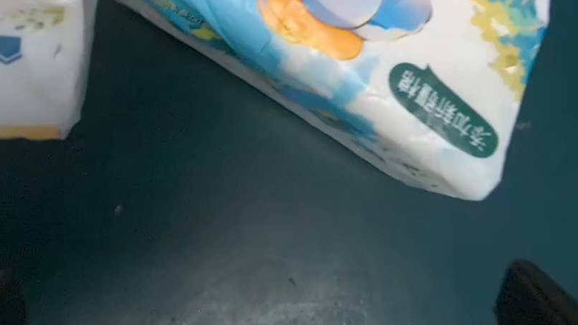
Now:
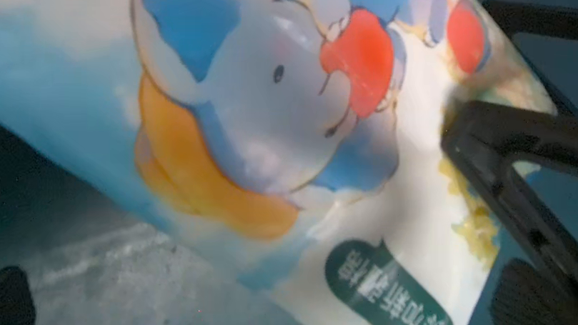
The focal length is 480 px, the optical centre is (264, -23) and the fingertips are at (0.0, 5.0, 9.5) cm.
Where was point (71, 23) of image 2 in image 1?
out of view
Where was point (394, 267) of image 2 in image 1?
[441, 86]
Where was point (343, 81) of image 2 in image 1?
out of view
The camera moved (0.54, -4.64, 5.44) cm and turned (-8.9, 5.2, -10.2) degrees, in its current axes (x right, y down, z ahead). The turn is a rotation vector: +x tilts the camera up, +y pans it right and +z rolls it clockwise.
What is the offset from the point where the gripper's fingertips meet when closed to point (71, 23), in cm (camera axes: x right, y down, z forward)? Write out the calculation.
Same point in image 1: out of view, so can't triangulate
Depth by eye ~ 8.1 cm
Right of the camera = (x - centre x) * depth / focal length = (71 - 264) * 8.1 / 480 = -3.3 cm
Down from the camera = (y - centre y) * depth / focal length = (23 - (-23)) * 8.1 / 480 = 0.8 cm
From the fingertips = (right, down, depth) - fingertips = (-3.3, 0.8, 8.1) - (0.0, 5.0, 9.5) = (-3.3, -4.2, -1.4) cm
Between the fingers? no
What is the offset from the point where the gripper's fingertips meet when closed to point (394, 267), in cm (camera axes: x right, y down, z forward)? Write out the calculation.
Same point in image 1: (441, 86)
Lens distortion: small
With the camera's turn undone = (441, 86) rotated by (8.9, -5.2, 10.2) degrees = (375, 32)
Parallax in y = 32 - 267 = -235 px
Pixels from centre = 32 - (-23) = 55 px
Depth = (focal length * move down - pixels from centre * move ahead) / parallax = (480 * (-4.64) - 55 * 5.44) / (-235) = (-2227.2 - 299.2) / (-235) = -2526.4 / (-235) = 10.8 cm
Right of the camera ~ 2.9 cm
Down from the camera ~ 6.1 cm
From the fingertips = (right, down, depth) - fingertips = (2.9, 6.1, 10.8) - (0.0, 5.0, 9.5) = (2.9, 1.1, 1.3) cm
Between the fingers? maybe
